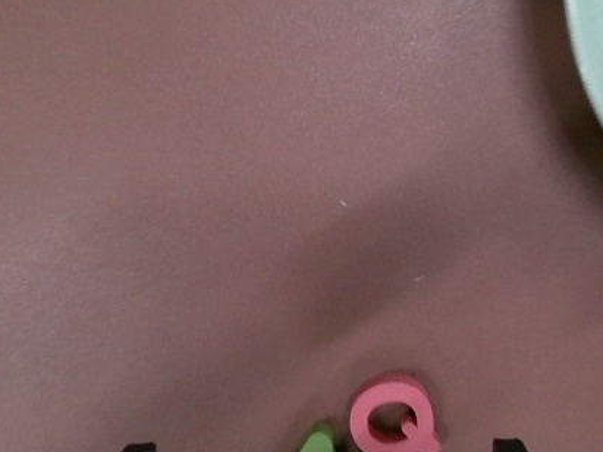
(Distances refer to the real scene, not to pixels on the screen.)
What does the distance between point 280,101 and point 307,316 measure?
7.9 centimetres

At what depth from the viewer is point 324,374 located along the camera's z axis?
0.711 feet

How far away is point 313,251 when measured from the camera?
0.210m

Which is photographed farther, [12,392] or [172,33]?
[12,392]

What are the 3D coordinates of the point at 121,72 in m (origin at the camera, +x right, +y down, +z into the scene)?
(-0.062, -0.053, 0.205)

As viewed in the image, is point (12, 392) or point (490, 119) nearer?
point (490, 119)

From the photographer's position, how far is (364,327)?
0.698ft

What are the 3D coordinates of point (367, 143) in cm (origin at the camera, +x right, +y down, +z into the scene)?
(2.4, -2.9, 20.2)

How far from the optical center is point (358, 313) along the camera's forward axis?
0.212 m

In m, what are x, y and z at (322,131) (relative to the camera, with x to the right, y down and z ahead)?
(0.008, -0.033, 0.203)

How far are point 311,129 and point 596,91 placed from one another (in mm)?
94

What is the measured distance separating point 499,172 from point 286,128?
7.8 cm

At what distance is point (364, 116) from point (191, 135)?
6.1 cm

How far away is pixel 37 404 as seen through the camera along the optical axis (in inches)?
8.94

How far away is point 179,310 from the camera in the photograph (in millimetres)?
217

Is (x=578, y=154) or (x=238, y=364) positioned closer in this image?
(x=578, y=154)

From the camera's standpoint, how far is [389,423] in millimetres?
218

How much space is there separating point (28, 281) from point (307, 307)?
10.3 cm

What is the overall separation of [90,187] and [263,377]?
9.4cm

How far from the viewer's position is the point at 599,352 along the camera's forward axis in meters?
0.207

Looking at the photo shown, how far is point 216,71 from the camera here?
0.203m
